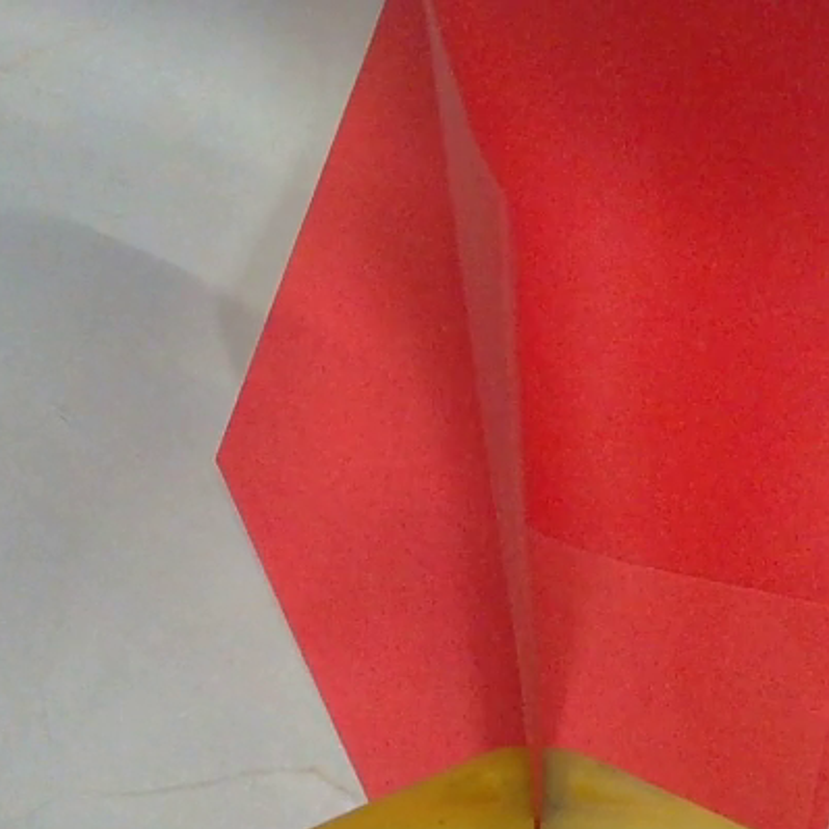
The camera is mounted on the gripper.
Measured in the wrist cam image, the layered red paper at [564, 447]'s vertical distance from the end effector's aim line is 0.027m up.
The forward distance from the fingertips along the gripper's axis to the layered red paper is 0.037m.
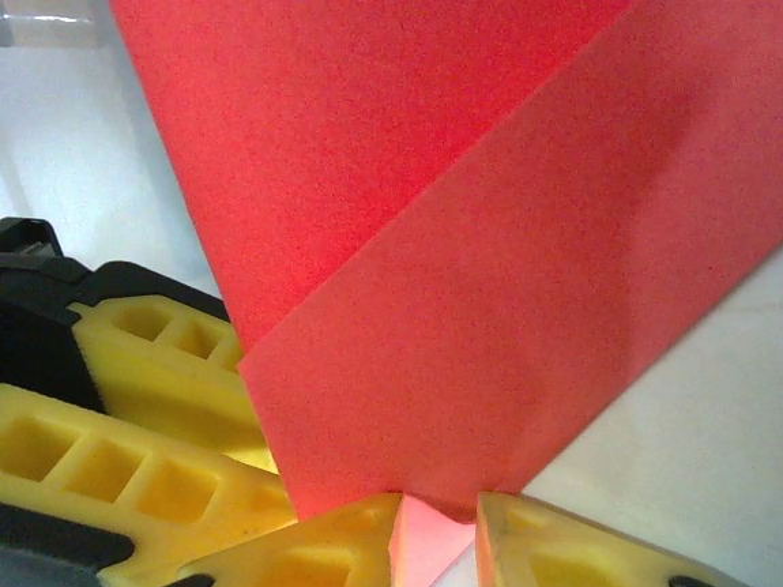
Measured in the wrist cam image, the red paper at [534, 279]'s vertical distance from the end effector's aim line is 0.047m up.
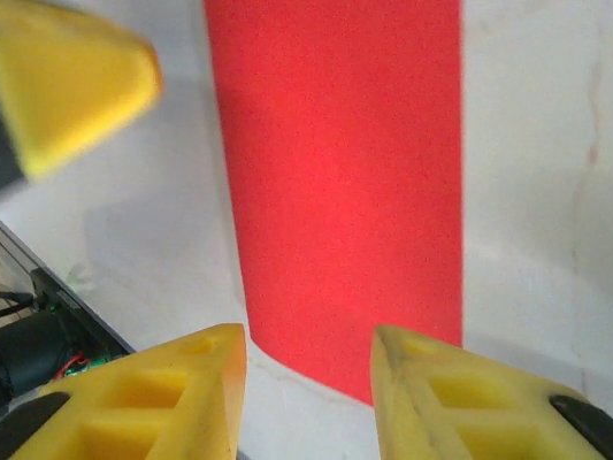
Measured in the wrist cam image, the red paper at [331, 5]'s vertical distance from the end effector's aim line is 0.060m up.
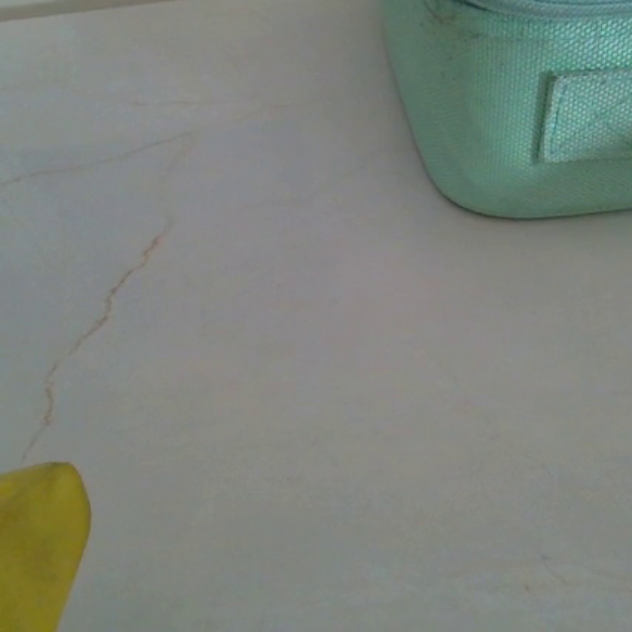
Measured in the wrist cam image, the pale green pouch's vertical distance from the end effector's aim line is 0.053m up.
